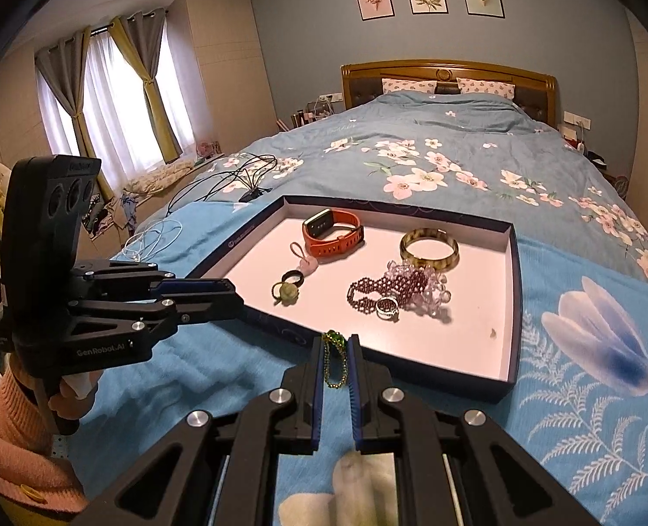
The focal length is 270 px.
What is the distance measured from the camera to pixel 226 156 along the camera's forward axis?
2380mm

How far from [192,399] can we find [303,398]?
0.501ft

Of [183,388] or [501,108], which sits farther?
[501,108]

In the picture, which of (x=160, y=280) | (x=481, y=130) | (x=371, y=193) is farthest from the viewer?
(x=481, y=130)

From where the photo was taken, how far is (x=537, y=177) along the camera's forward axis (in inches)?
23.60

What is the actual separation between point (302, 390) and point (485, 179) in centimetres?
72.6

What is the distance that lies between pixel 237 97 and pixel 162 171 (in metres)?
1.07

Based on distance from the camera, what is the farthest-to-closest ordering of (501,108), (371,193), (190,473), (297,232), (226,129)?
(226,129) → (501,108) → (371,193) → (297,232) → (190,473)

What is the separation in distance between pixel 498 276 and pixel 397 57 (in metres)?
2.34

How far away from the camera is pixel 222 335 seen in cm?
22.5

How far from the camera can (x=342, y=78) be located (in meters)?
2.08

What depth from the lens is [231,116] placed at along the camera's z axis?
227.9cm

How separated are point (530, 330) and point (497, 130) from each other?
1481mm

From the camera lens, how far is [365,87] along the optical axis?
6.324 feet

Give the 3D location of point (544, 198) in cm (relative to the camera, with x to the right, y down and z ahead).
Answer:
(55.3, -17.6, 48.8)

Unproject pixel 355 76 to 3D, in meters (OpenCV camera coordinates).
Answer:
(0.262, -1.662, 1.925)

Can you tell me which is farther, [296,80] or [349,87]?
[296,80]

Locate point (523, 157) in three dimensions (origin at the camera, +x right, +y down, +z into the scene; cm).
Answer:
(72.9, -40.7, 72.5)

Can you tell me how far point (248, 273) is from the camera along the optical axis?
290 mm

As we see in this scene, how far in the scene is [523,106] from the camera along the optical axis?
126.0cm

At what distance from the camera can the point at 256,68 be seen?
7.444ft

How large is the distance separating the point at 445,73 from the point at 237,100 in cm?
195.3

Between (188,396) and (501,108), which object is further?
(501,108)
